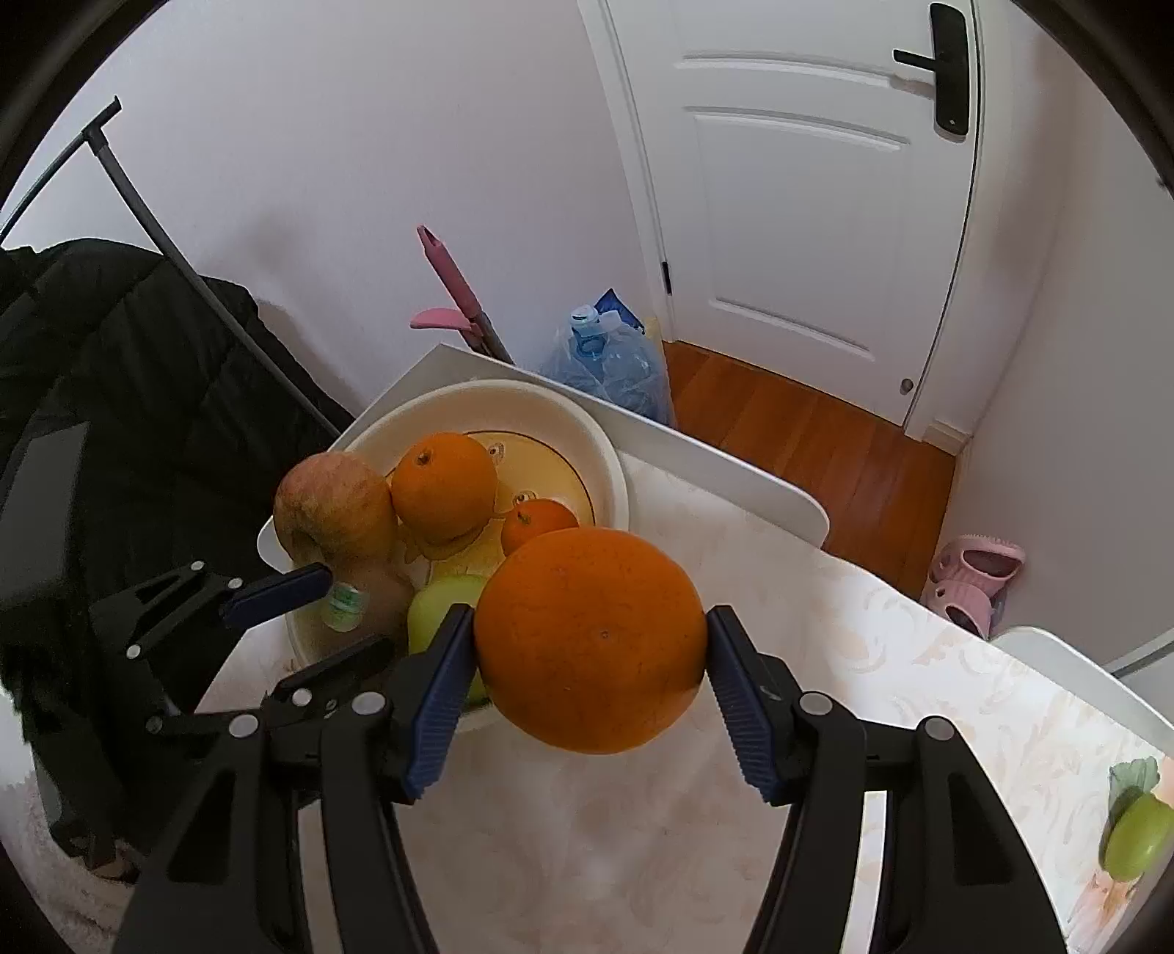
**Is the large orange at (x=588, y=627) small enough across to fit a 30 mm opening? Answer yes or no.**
no

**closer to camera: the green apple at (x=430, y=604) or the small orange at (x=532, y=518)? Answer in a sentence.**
In the depth comparison of the green apple at (x=430, y=604) and the small orange at (x=532, y=518), the closer one is the green apple.

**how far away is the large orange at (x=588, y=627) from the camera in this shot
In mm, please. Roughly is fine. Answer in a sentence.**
The distance between the camera and the large orange at (x=588, y=627) comes out to 98 mm.

